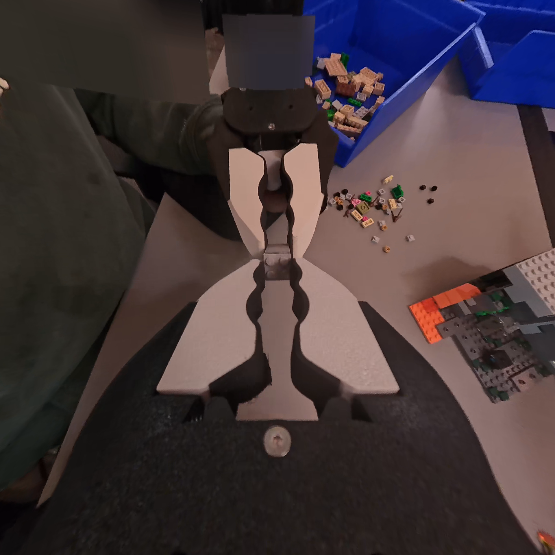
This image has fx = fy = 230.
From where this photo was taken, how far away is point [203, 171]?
298 mm.
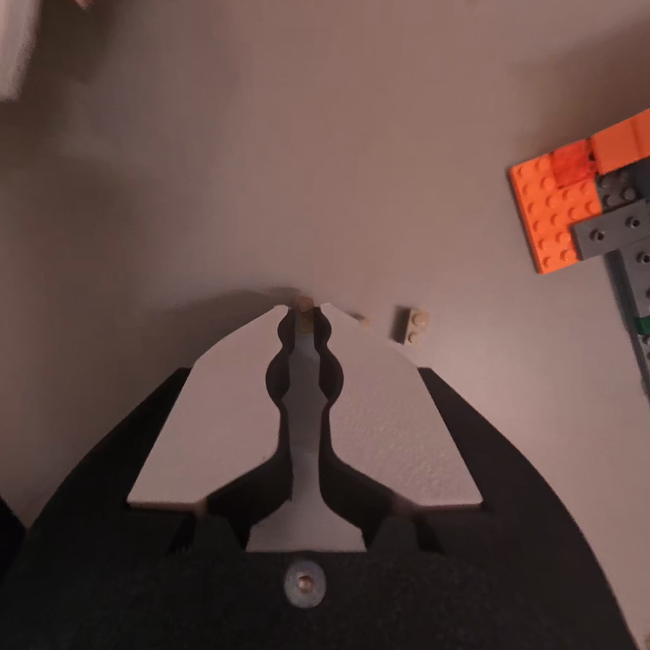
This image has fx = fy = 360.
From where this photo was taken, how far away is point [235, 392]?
86 mm.
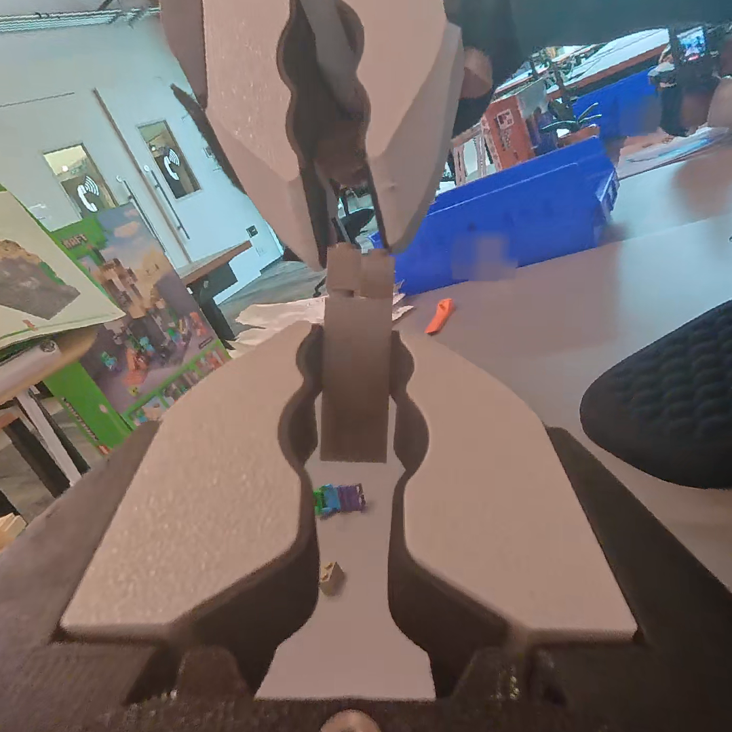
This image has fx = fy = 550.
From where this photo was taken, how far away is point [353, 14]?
141 mm.
